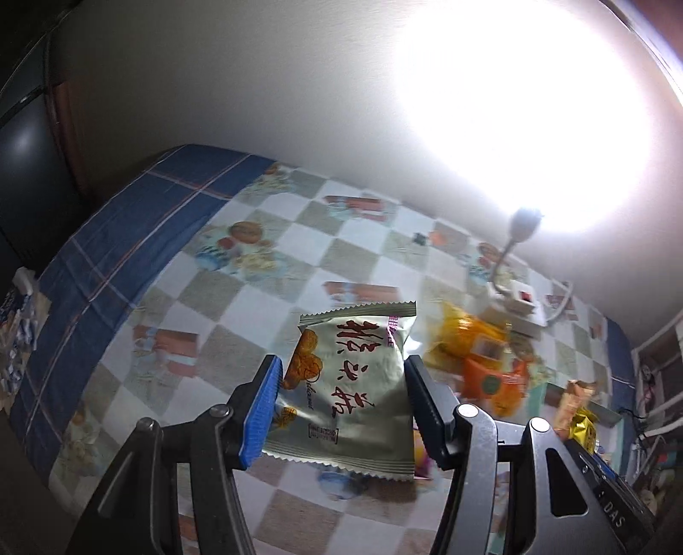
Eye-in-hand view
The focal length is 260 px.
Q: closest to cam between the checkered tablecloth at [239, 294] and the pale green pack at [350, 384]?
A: the pale green pack
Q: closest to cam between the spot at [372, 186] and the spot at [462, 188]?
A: the spot at [462, 188]
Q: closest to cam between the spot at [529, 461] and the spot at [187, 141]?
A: the spot at [529, 461]
